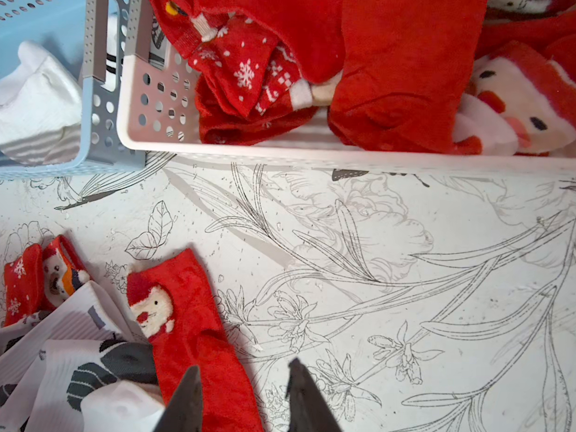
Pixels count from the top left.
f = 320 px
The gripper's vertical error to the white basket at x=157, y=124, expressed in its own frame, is 2.9 centimetres up.
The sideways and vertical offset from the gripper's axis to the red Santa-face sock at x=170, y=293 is 7.2 centimetres to the left and 11.6 centimetres down.
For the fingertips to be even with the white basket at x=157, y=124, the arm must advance 19.2 centimetres.
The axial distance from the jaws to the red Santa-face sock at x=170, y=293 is 17.0 centimetres.
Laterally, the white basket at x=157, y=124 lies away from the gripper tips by 7.2 centimetres to the left.
